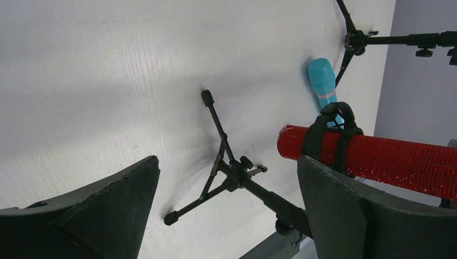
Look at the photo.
Q1. The gripper must shift which way to line up with the red microphone near (413, 165), left or right? Tell me briefly.
A1. To grasp the red microphone near (413, 165), the jaws have to slide right.

Q2. How far is the black tripod stand near (359, 40) from the end effector fingertips? No need to be exact. Tell me briefly.
A2. The black tripod stand near (359, 40) is located 44 centimeters from the end effector's fingertips.

Q3. From the camera, how far is the red microphone near (413, 165)? No need to be exact. Tell me briefly.
A3. From the viewpoint of this photo, the red microphone near (413, 165) is 18 centimeters away.

